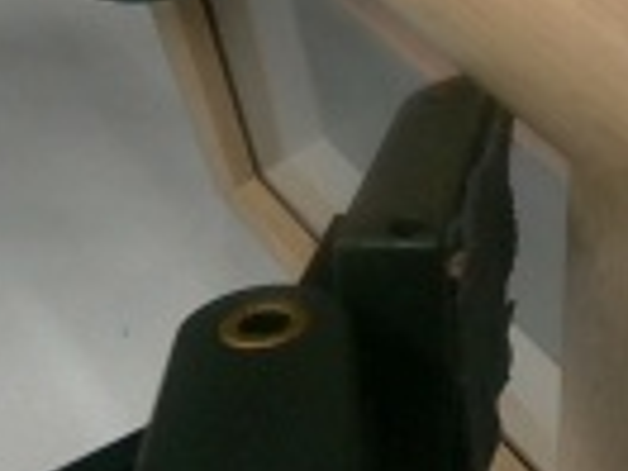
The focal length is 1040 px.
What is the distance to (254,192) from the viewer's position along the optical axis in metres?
0.204

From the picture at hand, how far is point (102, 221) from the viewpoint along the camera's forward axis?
0.779 ft

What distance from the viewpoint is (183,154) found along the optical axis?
242 millimetres

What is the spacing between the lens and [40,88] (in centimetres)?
26.4

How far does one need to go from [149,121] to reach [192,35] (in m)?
0.079

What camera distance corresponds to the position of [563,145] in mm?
76

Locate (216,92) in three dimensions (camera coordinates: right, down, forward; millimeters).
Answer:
(-16, -25, 185)

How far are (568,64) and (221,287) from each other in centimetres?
15.3

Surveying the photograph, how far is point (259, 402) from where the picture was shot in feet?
0.214

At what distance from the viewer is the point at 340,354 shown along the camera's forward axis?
68 mm

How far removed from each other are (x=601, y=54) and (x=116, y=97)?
197 millimetres

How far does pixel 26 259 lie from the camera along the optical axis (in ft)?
0.779

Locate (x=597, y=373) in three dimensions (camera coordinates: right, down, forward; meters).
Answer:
(0.026, 0.013, 0.095)

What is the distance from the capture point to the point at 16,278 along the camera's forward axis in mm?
236

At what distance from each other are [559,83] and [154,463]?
36mm

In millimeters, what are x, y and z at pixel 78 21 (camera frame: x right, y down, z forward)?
(-56, -54, 274)
